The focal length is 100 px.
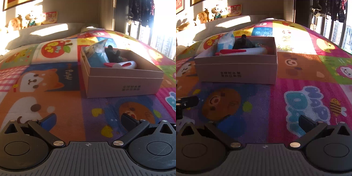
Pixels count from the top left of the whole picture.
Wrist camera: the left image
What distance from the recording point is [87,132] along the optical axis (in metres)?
0.14

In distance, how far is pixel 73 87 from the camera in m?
0.24

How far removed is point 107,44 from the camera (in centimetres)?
44.9

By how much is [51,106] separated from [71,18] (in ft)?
5.07

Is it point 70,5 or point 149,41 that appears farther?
point 149,41

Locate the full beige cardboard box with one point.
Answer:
(123, 84)

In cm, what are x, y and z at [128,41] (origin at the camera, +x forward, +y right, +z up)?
(50.6, 23.3, 26.5)

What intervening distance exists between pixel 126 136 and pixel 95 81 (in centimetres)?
13.1

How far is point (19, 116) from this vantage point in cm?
15.3

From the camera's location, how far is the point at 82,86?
0.815ft

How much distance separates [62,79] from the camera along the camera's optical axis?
271 mm

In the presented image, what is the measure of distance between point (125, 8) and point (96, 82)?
147.4 cm

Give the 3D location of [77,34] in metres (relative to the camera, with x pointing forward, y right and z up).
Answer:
(0.707, -0.081, 0.416)

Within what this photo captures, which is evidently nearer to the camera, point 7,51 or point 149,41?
point 7,51

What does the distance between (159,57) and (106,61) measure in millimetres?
490

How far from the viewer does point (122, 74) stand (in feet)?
0.61

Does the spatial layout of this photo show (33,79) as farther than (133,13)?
No

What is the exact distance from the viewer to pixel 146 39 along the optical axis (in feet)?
8.32
